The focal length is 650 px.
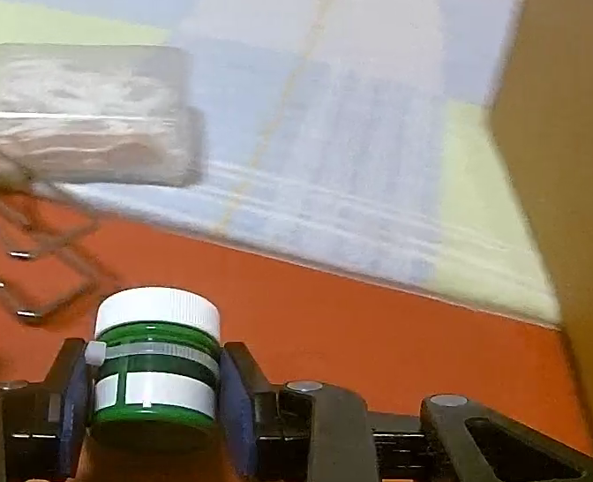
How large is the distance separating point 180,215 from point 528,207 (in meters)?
0.141

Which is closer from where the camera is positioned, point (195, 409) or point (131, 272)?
point (195, 409)

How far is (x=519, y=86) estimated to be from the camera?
0.271 m

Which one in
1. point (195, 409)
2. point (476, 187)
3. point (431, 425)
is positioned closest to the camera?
point (431, 425)

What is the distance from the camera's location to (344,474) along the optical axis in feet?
0.249

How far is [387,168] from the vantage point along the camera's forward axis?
27.3cm

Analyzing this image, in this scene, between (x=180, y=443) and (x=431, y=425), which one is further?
(x=180, y=443)

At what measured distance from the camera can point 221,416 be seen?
12.6cm

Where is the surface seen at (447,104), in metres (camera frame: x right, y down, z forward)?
(0.077, -0.066, 0.319)

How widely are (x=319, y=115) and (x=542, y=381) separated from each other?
0.152 metres

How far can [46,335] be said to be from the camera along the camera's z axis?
0.186 metres

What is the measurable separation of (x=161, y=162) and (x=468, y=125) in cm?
15.3

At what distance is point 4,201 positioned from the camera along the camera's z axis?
224mm

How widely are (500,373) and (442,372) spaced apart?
0.021 meters

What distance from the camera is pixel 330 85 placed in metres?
0.315

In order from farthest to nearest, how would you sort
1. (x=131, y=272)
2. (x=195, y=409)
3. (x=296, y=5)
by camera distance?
(x=296, y=5)
(x=131, y=272)
(x=195, y=409)

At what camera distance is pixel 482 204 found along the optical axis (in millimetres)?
267

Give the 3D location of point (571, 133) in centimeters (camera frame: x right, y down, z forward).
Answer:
(10.2, -3.7, 22.4)

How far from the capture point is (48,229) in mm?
218

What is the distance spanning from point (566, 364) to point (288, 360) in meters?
0.099

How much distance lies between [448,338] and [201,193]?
4.07 inches

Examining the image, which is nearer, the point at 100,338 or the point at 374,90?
the point at 100,338

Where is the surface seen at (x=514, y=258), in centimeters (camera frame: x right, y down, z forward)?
(8.4, 0.7, 24.5)
